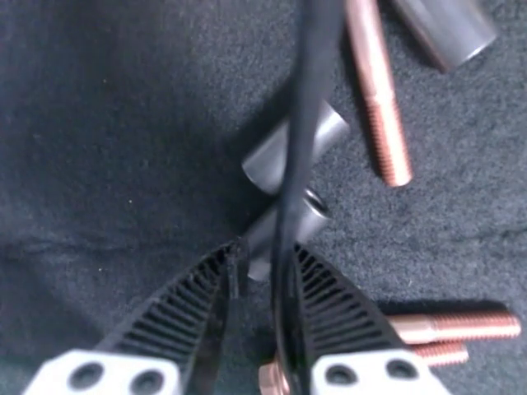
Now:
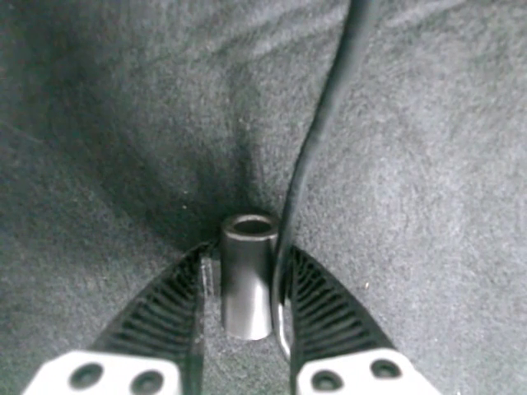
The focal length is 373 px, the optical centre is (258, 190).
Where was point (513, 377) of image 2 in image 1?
out of view
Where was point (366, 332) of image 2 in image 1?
on the gripper
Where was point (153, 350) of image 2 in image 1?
on the gripper
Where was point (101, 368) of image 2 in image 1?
on the gripper
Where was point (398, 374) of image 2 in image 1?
on the gripper
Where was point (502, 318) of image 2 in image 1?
out of view
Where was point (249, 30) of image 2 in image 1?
out of view
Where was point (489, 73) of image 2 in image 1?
out of view
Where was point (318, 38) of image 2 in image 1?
out of view
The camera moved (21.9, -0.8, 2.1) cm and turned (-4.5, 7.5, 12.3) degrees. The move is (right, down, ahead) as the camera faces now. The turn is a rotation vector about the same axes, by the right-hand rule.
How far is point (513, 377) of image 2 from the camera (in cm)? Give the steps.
In image 1: out of view, so can't triangulate
Depth: about 20.8 cm
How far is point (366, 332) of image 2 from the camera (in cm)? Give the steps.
In image 1: it moves with the camera, so can't triangulate
Depth: about 8.8 cm
